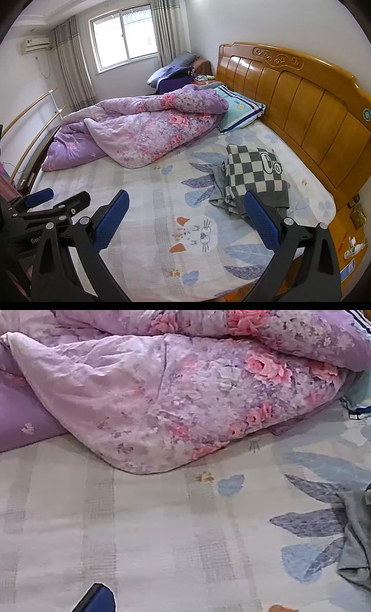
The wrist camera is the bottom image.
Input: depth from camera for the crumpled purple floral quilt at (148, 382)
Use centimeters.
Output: I'd estimate 82.6 centimeters.
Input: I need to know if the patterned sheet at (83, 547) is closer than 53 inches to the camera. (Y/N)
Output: Y
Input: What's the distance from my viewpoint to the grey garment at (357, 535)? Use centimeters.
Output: The grey garment at (357, 535) sits about 59.6 centimeters away.
